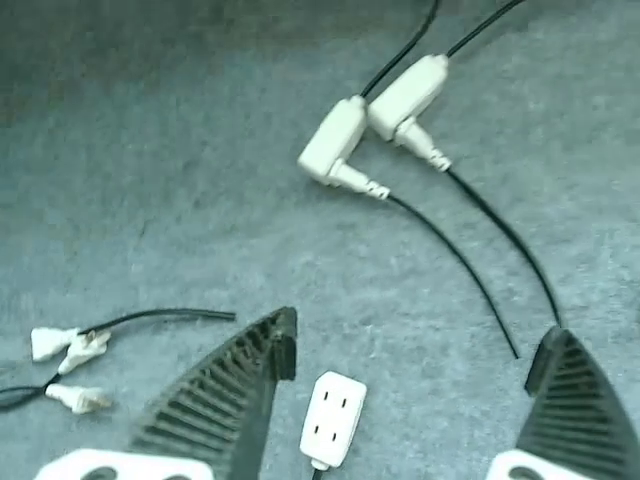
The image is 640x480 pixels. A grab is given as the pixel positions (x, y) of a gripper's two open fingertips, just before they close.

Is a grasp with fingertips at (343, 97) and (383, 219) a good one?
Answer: Yes

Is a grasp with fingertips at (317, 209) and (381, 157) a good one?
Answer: Yes

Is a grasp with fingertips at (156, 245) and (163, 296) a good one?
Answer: No

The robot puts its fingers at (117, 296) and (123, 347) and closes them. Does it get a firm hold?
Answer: Yes

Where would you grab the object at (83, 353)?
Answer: [[93, 304], [101, 380]]

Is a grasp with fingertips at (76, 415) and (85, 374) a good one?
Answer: Yes

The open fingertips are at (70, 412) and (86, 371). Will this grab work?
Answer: Yes

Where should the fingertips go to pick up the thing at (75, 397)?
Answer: [[72, 413], [83, 371]]

